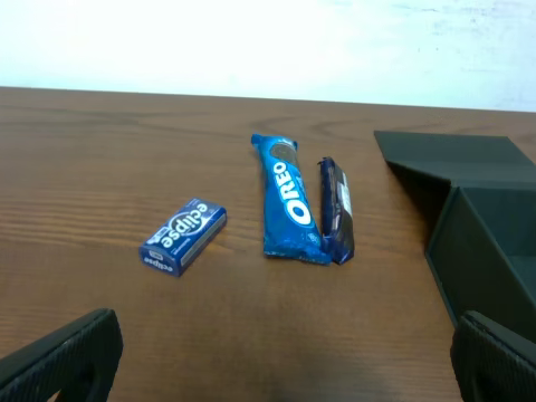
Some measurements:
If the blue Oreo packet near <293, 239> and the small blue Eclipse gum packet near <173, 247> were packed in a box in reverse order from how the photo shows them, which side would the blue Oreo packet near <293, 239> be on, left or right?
left
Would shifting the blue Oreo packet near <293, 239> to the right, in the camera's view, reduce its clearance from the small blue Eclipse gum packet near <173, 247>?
no
